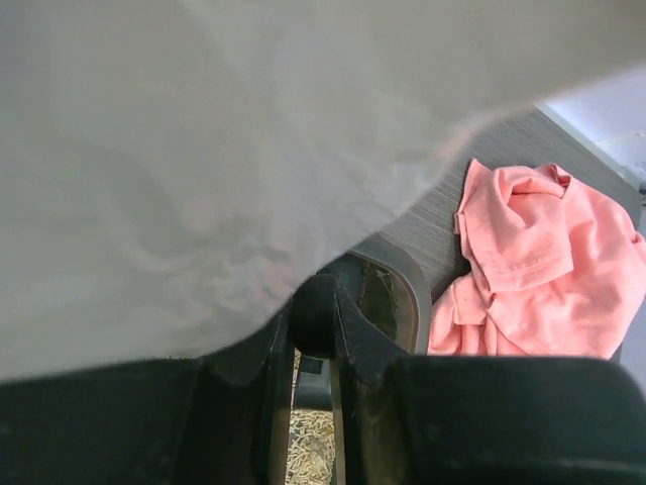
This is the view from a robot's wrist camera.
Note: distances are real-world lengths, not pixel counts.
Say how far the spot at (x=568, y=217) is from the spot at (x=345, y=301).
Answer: 337 mm.
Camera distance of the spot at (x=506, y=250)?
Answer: 369 mm.
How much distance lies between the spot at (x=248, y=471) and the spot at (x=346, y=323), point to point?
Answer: 47 mm.
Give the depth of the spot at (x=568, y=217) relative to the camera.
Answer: 369 mm.
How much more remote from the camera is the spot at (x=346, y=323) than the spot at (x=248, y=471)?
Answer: 40 mm.
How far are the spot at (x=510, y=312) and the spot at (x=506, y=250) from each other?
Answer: 58 mm.
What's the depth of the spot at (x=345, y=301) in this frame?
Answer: 124 mm.
